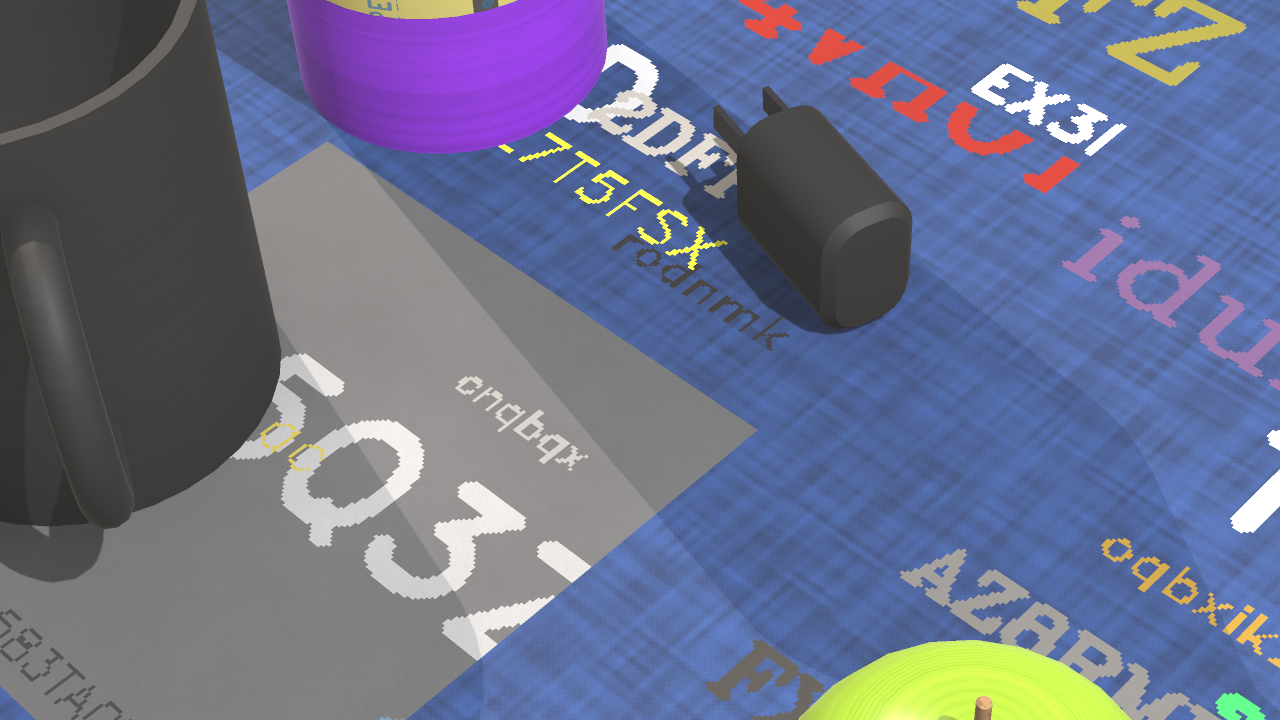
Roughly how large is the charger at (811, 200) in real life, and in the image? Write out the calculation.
Physical size ≈ 4.9 cm
Edges: (751, 128), (897, 302)
Size in pixels = sqrt((897 - 751)^2 + (302 - 128)^2) = 227 px
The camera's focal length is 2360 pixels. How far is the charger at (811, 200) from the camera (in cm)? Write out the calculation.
Depth = focal length * physical size / size in pixels = 2360 * 4.9 / 227 = 50.9 cm
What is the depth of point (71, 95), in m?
0.504
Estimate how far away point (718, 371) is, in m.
0.504
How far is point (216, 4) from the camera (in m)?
0.600
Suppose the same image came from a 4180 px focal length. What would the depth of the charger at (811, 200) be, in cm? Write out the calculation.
Depth = focal length * physical size / size in pixels = 4180 * 4.9 / 227 = 90.2 cm
